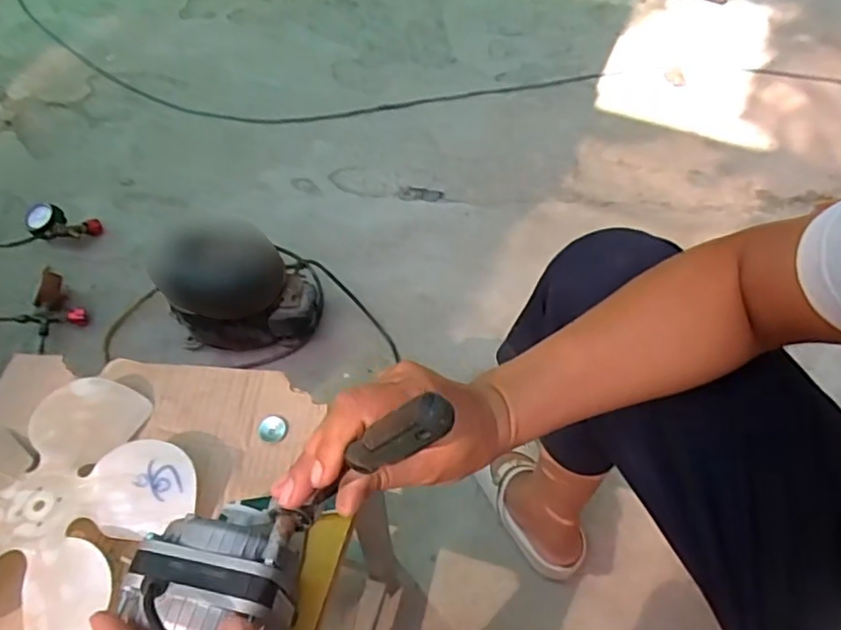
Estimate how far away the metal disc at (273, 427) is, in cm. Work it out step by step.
Opposite edges: (257, 428), (288, 428)
Actual size ~ 2.3 cm
Size in the image = 288 - 257 = 31 px
Focal length ~ 600 px
Distance from the camera = focal length * actual size / size in the image = 600 * 2.3 / 31 = 44.5 cm
